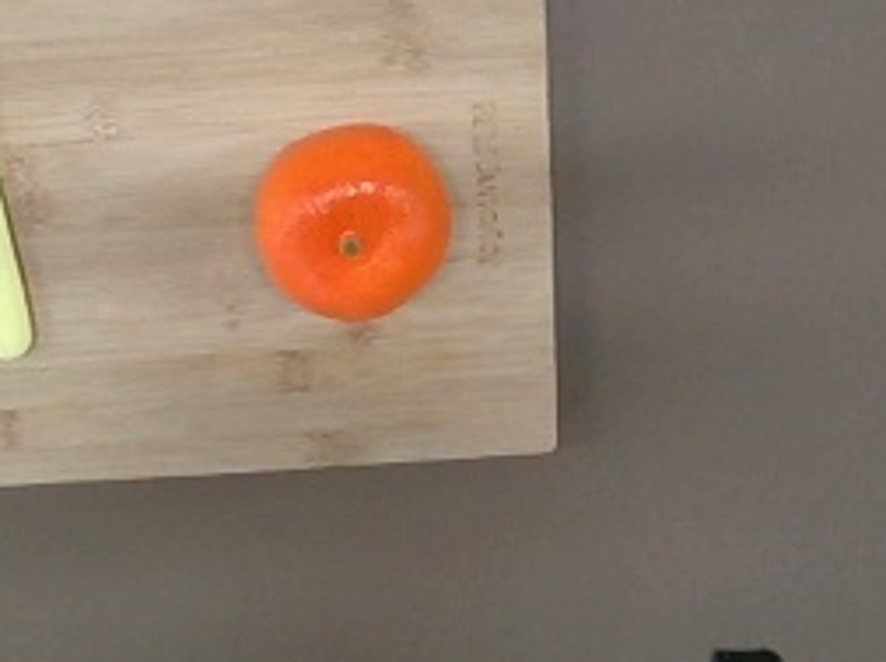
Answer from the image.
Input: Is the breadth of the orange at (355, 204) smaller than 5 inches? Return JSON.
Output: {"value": true}
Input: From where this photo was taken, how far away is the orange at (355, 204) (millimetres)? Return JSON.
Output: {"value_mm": 498}
